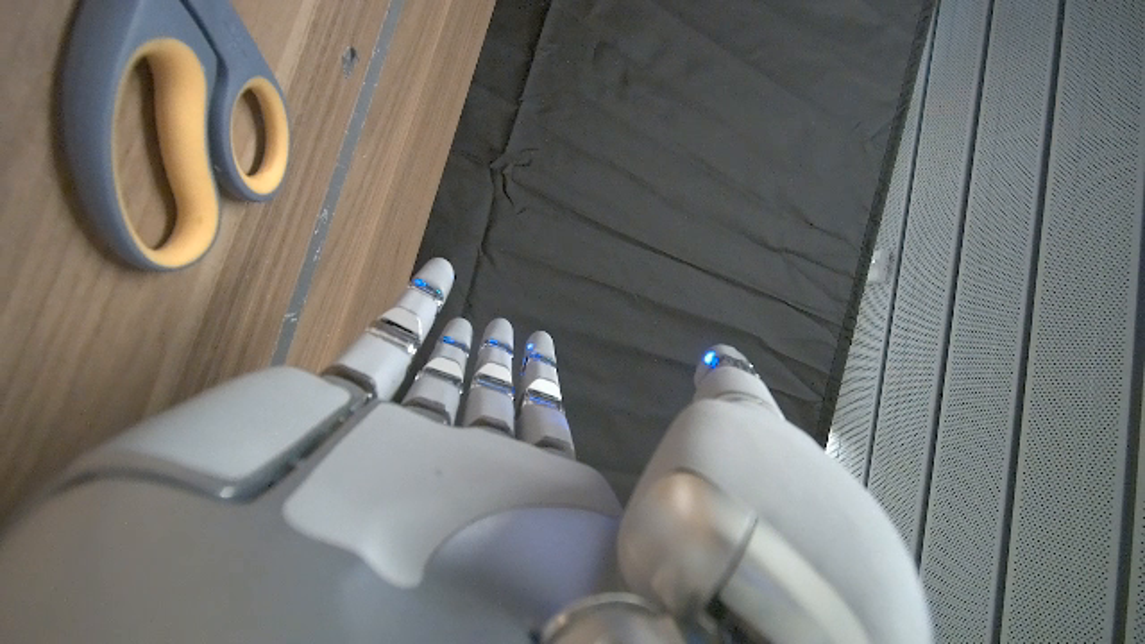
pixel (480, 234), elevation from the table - 6.0 cm.
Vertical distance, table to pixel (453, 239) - 2.5 cm.
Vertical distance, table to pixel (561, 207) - 17.2 cm.
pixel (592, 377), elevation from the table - 30.3 cm.
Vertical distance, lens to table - 12.3 cm.
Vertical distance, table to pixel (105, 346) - 0.0 cm.
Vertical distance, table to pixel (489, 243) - 7.7 cm.
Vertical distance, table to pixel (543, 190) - 13.5 cm.
